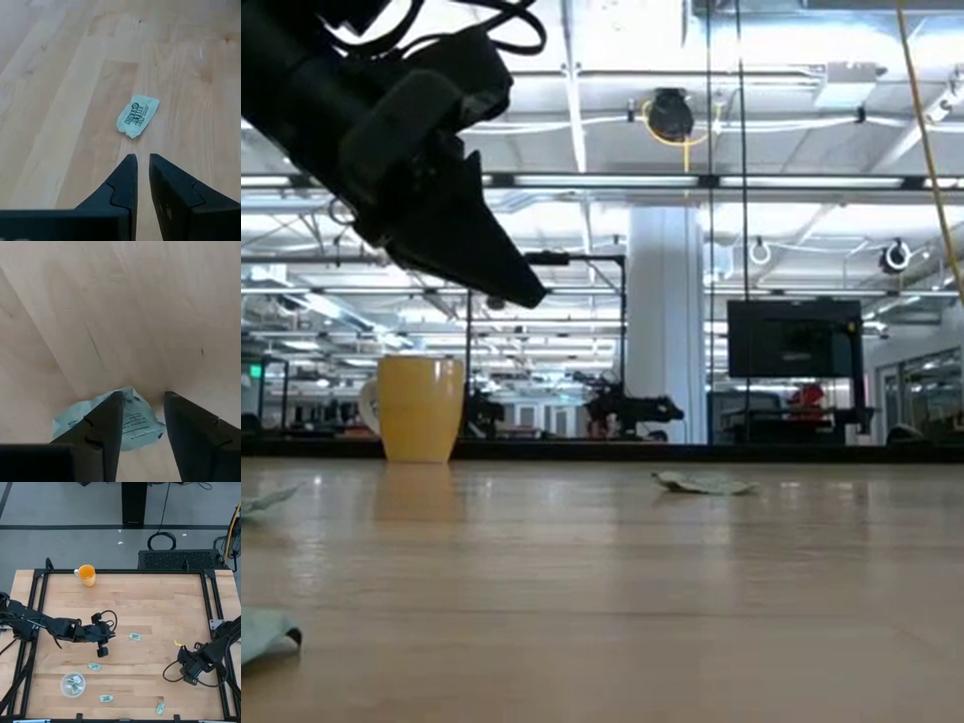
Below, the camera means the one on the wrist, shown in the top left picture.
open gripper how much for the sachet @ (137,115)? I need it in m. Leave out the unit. 0.032
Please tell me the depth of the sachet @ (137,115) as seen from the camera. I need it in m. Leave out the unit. 0.239
